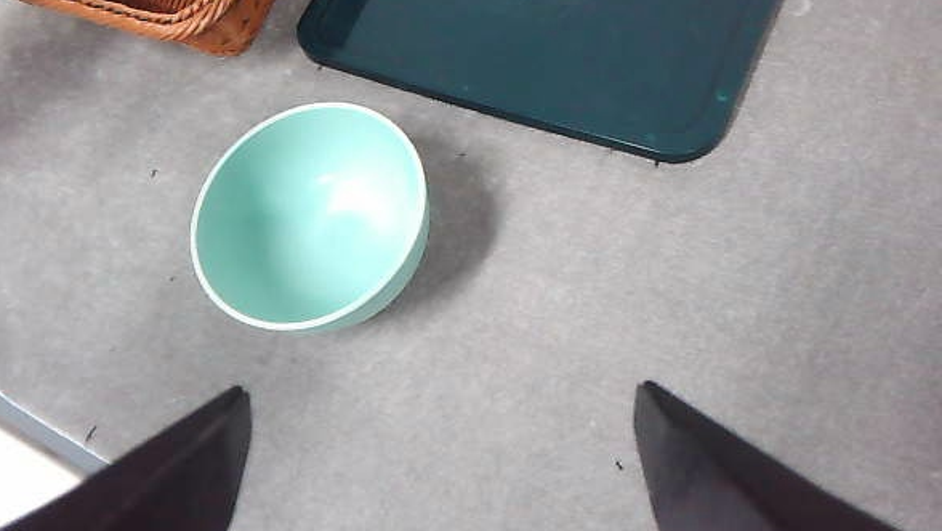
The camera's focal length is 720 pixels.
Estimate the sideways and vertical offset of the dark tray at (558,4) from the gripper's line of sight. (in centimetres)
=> 6.7 cm to the right and 4.4 cm up should do it.
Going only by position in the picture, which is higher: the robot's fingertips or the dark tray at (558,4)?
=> The dark tray at (558,4) is higher in the picture.
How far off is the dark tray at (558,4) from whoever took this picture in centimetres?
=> Depth: 42.0 cm.
